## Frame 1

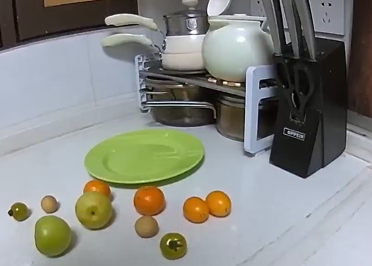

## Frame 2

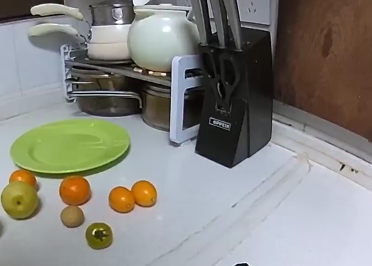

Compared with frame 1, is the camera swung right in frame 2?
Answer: Yes
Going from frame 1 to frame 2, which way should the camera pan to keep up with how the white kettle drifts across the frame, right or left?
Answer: Left
